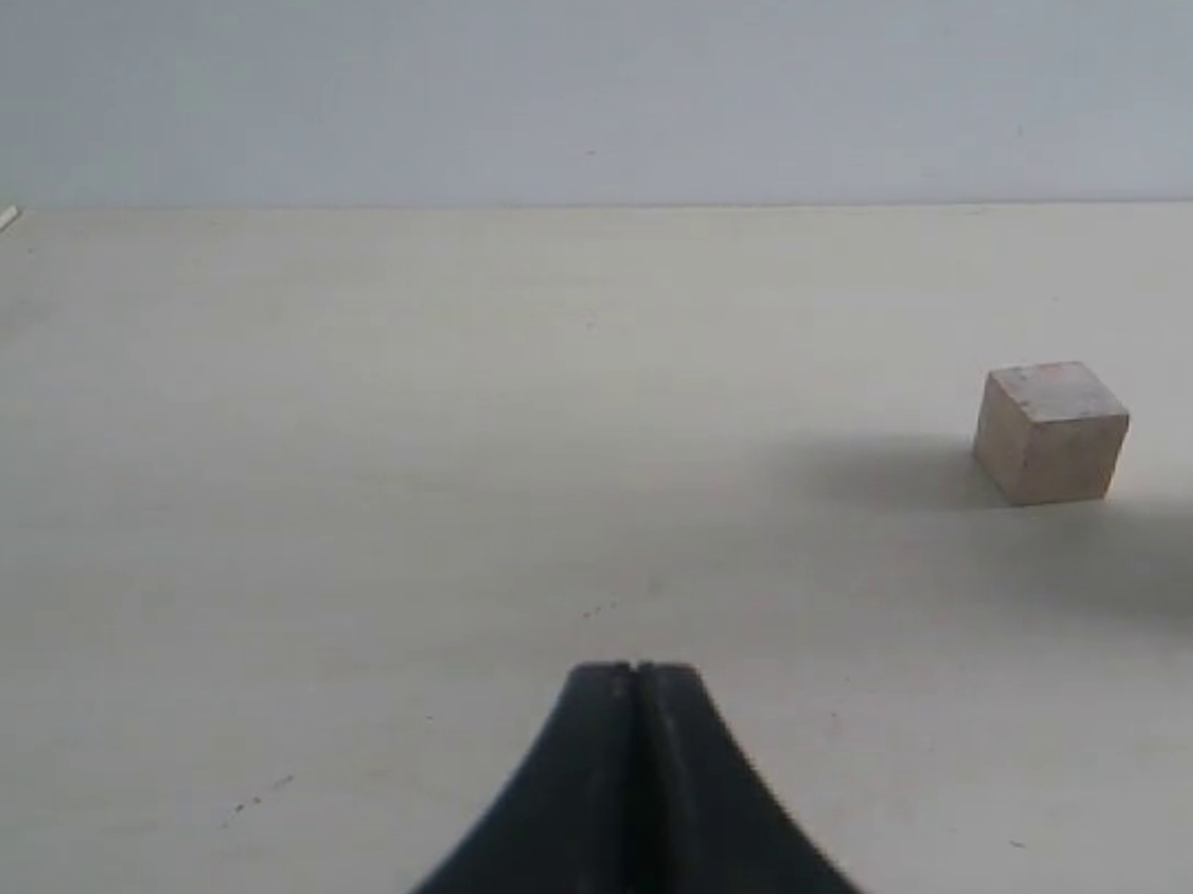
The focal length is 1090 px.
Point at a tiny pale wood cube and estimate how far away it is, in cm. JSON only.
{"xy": [1052, 431], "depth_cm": 40.9}
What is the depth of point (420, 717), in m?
0.344
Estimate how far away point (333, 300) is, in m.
0.571
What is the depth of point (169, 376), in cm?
51.2
